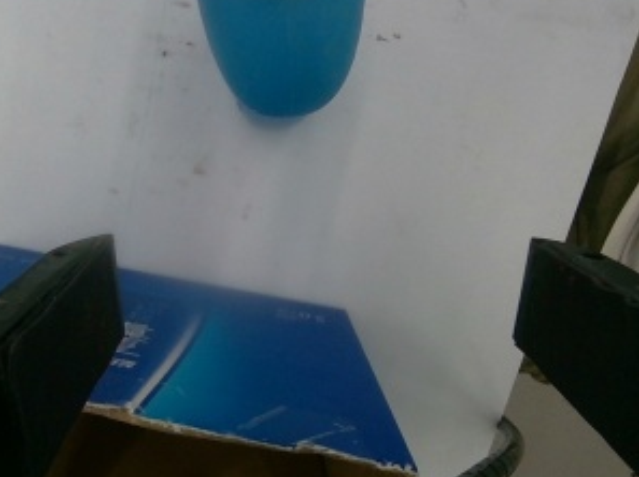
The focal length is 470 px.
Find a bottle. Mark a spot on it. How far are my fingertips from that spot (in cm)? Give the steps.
Where the fingertips would meet: pixel (310, 257), depth ≈ 11.4 cm
Bottle: pixel (278, 33), depth ≈ 13.4 cm
Ahead = object depth − fingertip depth = 13.4 − 11.4 = 2.0 cm
Right of the fingertips ≈ -0.7 cm
Down from the fingertips ≈ -6.3 cm
Total distance = √(ahead² + right² + down²) = √(2.0² + (-0.7)² + (-6.3)²) = 6.6 cm
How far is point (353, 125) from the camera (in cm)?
31.1
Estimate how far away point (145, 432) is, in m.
0.31
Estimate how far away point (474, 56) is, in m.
0.30
